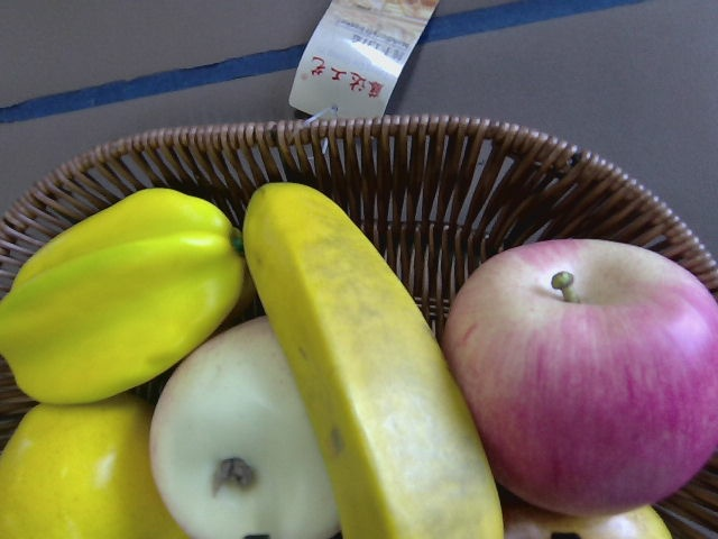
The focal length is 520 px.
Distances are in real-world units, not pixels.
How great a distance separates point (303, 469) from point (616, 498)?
0.086 meters

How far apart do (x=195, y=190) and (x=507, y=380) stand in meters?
0.146

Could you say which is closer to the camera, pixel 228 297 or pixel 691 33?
pixel 228 297

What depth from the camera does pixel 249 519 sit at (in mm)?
156

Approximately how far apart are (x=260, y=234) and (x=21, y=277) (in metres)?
0.101

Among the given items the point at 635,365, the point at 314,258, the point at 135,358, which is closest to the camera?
the point at 635,365

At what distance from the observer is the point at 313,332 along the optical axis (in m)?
0.145

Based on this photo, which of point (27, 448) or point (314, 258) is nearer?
point (314, 258)

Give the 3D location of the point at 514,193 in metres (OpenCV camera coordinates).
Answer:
(0.057, -0.027, 0.192)

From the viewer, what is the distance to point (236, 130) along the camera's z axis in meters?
0.190

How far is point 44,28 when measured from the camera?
0.255 m

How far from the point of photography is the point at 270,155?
0.642 ft

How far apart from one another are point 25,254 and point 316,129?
0.134 metres

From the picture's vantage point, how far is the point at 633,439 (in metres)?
0.127

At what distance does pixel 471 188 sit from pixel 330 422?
10.7 centimetres

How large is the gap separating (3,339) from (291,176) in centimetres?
12.1

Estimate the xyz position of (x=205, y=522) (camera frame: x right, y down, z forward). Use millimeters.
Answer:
(-47, 78, 158)

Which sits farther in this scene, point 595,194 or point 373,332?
point 595,194

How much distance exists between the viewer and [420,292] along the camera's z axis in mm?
217

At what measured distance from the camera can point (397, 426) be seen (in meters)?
0.132

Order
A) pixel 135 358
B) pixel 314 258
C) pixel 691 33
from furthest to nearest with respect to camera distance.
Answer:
pixel 691 33, pixel 135 358, pixel 314 258

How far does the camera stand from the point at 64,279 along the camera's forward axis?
17.1 cm

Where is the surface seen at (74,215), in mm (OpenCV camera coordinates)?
(-118, -22, 213)
